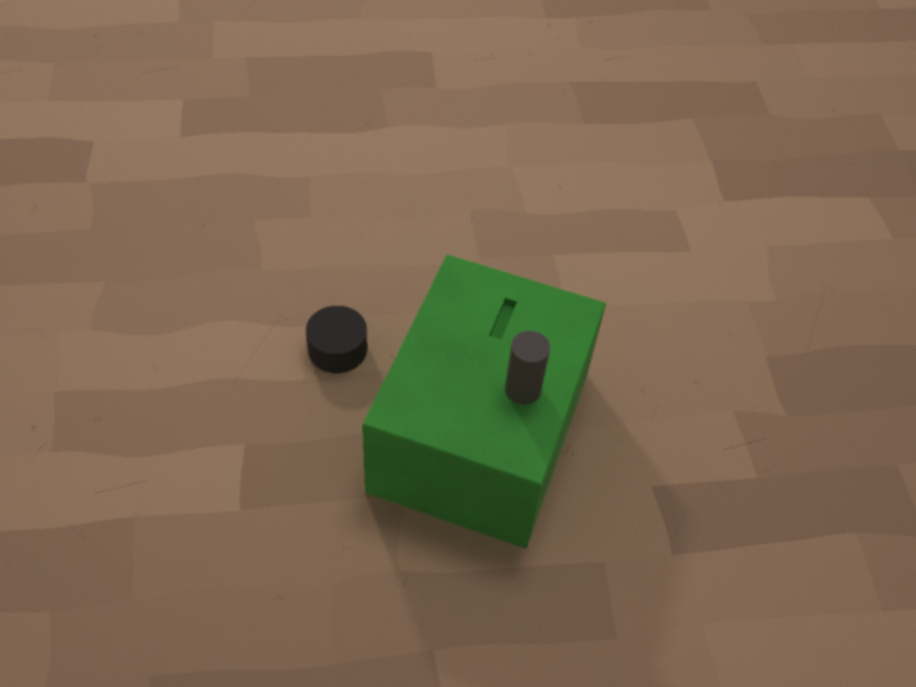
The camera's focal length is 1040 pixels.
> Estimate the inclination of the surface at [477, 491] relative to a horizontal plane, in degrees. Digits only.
90
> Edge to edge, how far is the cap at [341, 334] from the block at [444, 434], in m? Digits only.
0.025
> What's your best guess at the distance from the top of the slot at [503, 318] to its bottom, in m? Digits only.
0.004
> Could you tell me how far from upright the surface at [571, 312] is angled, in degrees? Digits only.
90
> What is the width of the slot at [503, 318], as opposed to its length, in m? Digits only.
0.005
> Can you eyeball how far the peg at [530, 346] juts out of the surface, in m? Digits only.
0.027
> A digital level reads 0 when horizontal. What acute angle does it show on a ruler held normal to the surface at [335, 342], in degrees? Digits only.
90
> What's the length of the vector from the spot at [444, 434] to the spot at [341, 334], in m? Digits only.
0.091
